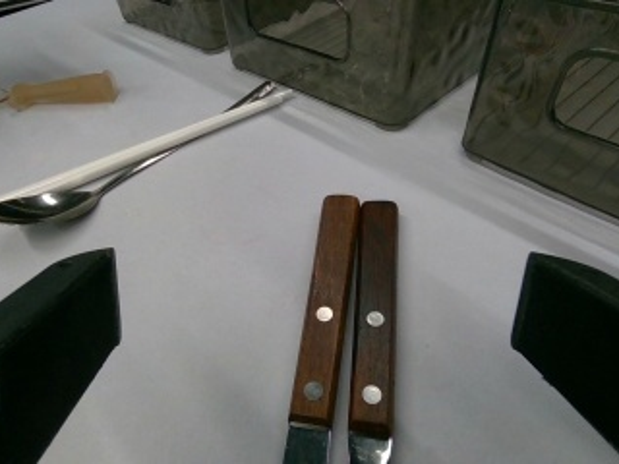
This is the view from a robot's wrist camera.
distance the small beige-handled plastic spoon at x=58, y=91 and pixel x=254, y=196
A rough figure will do. Don't use digits.
Seven inches.

Say which is more distant from the camera: pixel x=552, y=319 or the small beige-handled plastic spoon at x=58, y=91.
The small beige-handled plastic spoon at x=58, y=91.

Estimate the distance from the camera to pixel x=97, y=20. A rough figure will do. Don't use digits.
Sixteen inches.

Say which is nearer to the lens: pixel x=283, y=122 or pixel x=544, y=321.
Pixel x=544, y=321.

In terms of distance to the camera, which is greater: pixel x=281, y=194 or pixel x=93, y=80?
Pixel x=93, y=80.

If I drew a straight line from pixel x=552, y=319 to pixel x=93, y=80, how long would it be? A rough figure will do. Don't use digits.
Twelve inches.

